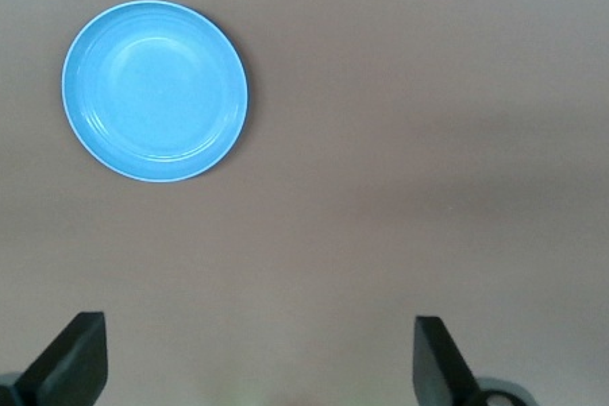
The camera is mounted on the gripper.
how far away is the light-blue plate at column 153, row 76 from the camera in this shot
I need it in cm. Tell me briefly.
The light-blue plate at column 153, row 76 sits about 57.5 cm away.
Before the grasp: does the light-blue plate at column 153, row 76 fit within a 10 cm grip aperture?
nope
